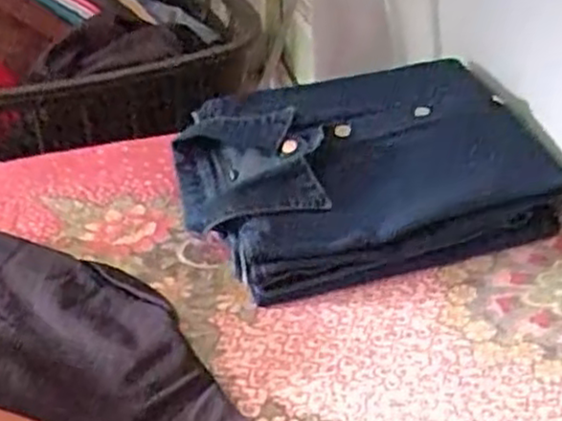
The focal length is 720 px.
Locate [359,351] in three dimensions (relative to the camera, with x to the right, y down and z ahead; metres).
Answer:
(0.073, 0.130, 0.666)

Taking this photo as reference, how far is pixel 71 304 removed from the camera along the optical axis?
684mm

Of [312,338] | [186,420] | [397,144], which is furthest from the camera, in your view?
[397,144]

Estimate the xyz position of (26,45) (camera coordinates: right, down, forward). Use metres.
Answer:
(-0.435, -0.282, 1.242)

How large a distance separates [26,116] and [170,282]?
0.384 meters

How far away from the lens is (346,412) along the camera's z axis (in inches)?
24.16

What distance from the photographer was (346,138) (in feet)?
2.516

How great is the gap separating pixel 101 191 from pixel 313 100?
26.6cm

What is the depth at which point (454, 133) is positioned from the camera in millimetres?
760

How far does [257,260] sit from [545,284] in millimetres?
287

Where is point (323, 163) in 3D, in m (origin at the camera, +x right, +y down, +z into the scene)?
(0.044, -0.050, 0.761)

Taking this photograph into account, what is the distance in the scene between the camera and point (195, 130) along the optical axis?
0.840 meters

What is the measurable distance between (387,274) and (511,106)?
0.234m

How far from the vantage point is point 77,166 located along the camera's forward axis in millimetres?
878

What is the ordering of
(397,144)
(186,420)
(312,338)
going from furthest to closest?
1. (397,144)
2. (312,338)
3. (186,420)

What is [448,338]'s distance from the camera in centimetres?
67.0

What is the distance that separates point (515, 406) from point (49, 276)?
44.7 centimetres

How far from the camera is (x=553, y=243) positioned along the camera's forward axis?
733mm

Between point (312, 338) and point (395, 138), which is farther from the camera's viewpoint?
point (395, 138)

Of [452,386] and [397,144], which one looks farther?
[397,144]

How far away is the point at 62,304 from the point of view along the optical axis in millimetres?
684

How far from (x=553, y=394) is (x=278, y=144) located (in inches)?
14.86

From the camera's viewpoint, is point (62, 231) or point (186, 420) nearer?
point (186, 420)
